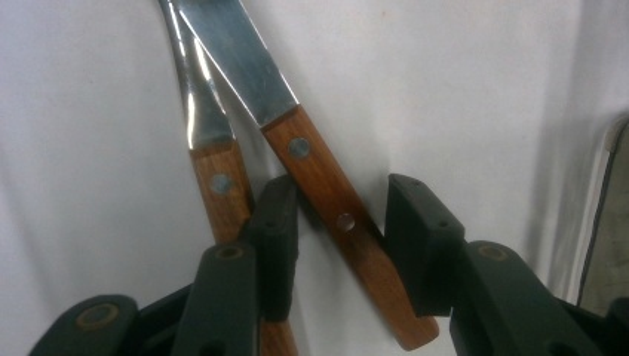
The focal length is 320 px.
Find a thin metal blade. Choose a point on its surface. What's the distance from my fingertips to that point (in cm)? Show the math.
Where the fingertips would meet: at (339, 202), depth: about 11.2 cm
Thin metal blade: at (217, 20), depth: about 7.5 cm
Ahead = object depth - fingertip depth = 7.5 - 11.2 = -3.7 cm
Right of the fingertips: about -3.2 cm
Down from the fingertips: about -4.6 cm
Total distance = sqrt(ahead^2 + right^2 + down^2) = sqrt((-3.7)^2 + (-3.2)^2 + (-4.6)^2) = 6.7 cm
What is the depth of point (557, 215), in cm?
12.2
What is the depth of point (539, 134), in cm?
11.3
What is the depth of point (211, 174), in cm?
8.7
